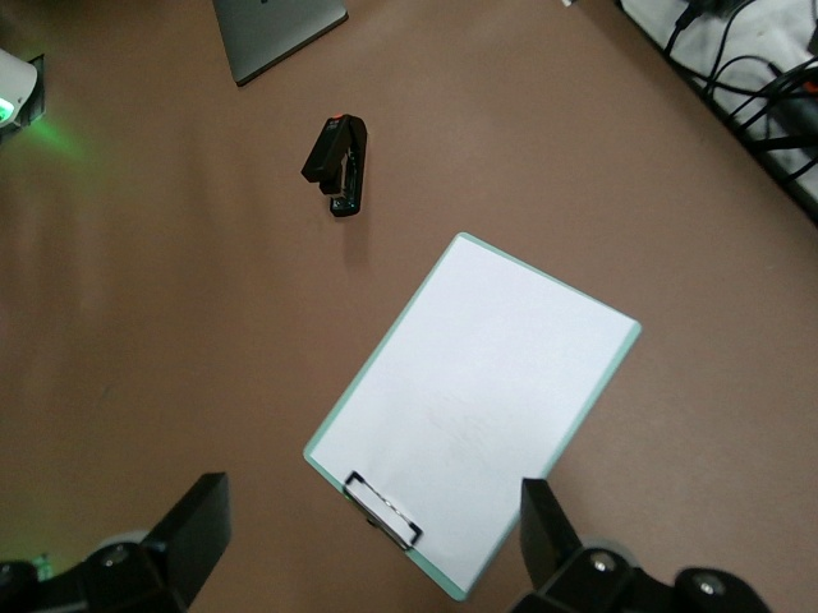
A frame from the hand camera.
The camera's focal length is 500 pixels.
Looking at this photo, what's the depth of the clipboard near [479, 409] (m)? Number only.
0.495

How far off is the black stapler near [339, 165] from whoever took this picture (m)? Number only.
0.609

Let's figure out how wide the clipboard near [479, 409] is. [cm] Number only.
22.1

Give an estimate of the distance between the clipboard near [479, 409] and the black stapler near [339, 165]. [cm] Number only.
33.9

